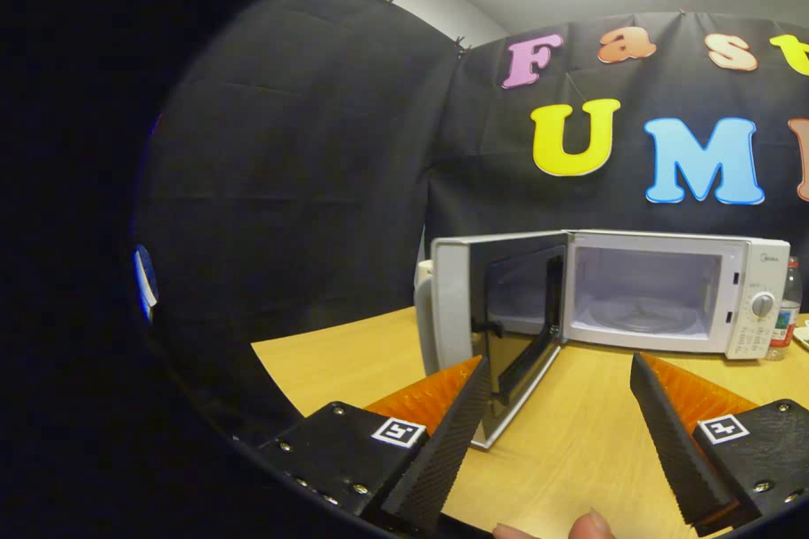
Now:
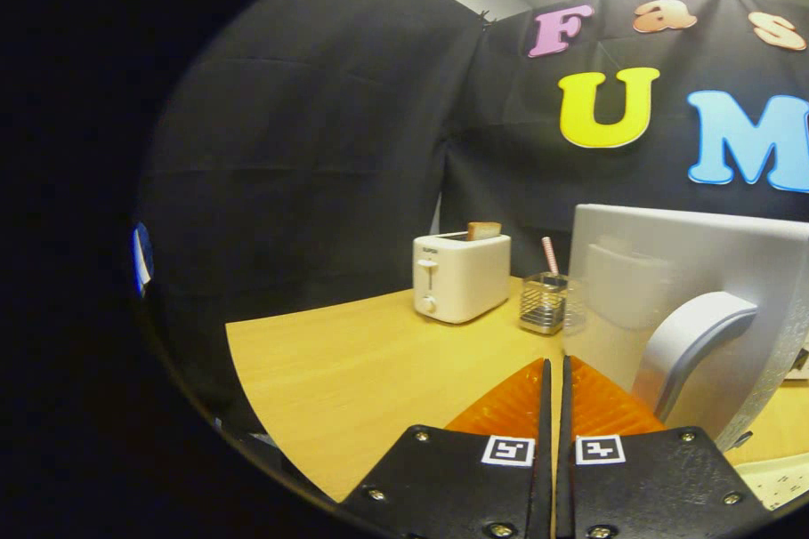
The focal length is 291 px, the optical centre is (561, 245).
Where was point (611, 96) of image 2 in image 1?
[578, 127]
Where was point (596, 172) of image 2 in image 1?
[566, 197]
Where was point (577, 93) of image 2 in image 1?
[547, 125]
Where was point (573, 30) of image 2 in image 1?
[543, 61]
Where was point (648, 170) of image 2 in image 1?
[611, 193]
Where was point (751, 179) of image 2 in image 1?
[700, 196]
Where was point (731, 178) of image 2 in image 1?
[682, 196]
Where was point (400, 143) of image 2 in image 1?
[388, 173]
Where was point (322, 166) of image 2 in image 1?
[319, 195]
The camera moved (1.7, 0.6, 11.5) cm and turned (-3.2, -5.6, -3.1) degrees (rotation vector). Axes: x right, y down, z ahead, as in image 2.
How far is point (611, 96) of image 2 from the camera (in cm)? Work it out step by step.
Match in image 1: (578, 127)
Lens distortion: too large to triangulate
Depth by eye ≈ 71.6 cm
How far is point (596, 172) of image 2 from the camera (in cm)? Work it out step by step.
Match in image 1: (566, 197)
Lens distortion: too large to triangulate
Depth by eye ≈ 75.0 cm
